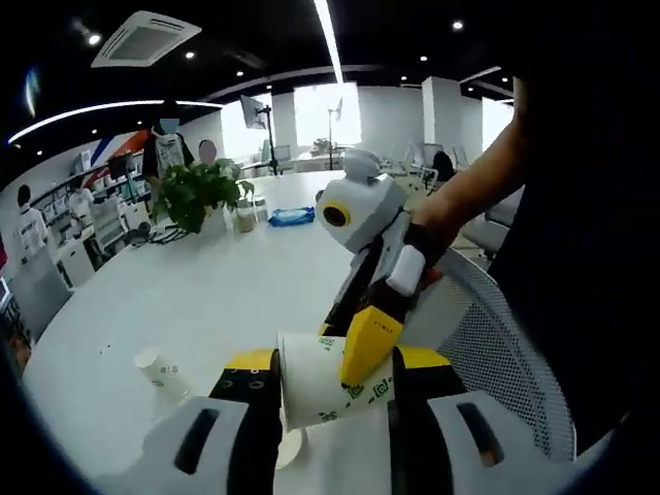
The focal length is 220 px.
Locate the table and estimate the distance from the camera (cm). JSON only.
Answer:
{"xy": [227, 289], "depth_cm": 47.1}

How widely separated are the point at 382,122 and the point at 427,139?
3.972ft

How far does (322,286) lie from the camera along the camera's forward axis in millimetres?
473

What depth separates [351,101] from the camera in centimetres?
456.3

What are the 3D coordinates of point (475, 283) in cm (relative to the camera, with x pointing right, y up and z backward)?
(16.8, -4.3, -21.9)

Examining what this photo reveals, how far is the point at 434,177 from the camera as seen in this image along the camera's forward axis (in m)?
2.292

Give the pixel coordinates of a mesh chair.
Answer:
(490,330)

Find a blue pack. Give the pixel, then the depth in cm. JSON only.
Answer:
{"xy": [292, 217], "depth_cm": 79.2}

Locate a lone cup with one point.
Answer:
(155, 369)

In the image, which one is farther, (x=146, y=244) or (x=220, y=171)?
(x=146, y=244)

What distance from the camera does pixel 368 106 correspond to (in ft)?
15.030

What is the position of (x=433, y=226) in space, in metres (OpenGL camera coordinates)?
(0.104, 0.022, -0.214)

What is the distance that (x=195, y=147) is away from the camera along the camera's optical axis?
5000 mm

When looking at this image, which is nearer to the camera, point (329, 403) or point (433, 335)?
point (329, 403)

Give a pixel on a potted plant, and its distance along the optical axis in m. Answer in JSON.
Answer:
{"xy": [201, 191], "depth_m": 0.612}

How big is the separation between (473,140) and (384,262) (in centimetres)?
549.8

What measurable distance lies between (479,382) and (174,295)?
25.04 inches

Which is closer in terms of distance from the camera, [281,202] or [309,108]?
[281,202]

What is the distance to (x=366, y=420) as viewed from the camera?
21.3cm

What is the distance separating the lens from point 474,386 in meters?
0.167

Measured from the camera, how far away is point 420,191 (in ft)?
12.776

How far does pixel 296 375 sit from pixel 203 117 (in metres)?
7.079
